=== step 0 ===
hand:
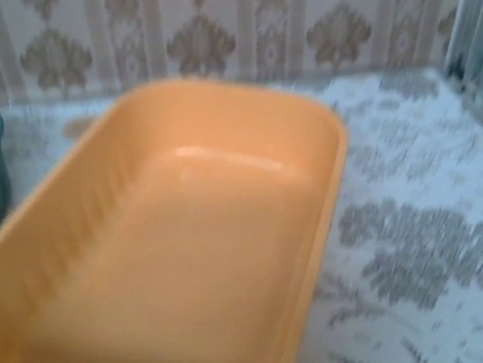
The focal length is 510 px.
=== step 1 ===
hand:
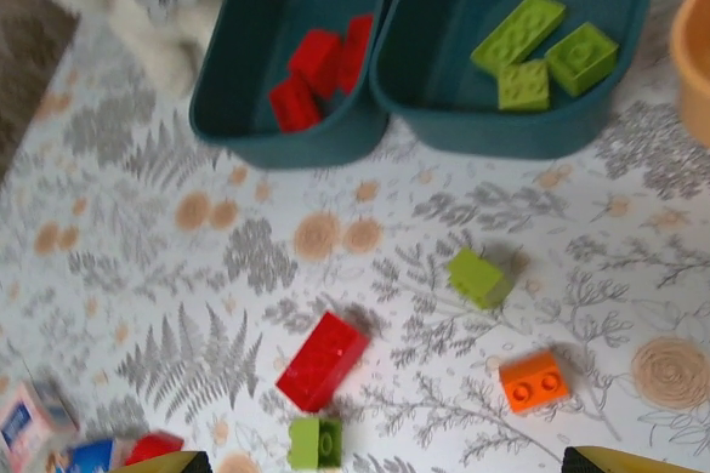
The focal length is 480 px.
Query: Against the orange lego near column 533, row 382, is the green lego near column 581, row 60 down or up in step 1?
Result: Up.
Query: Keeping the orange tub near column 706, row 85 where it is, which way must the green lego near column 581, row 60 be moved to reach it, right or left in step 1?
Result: Right.
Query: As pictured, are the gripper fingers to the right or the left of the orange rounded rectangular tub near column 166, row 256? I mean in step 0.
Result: Right.
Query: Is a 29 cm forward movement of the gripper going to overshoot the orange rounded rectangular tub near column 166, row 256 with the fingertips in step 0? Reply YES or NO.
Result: YES.
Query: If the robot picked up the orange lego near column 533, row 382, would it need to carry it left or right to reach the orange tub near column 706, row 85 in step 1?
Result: Right.
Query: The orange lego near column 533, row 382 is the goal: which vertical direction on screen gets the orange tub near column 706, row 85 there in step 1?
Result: Down.
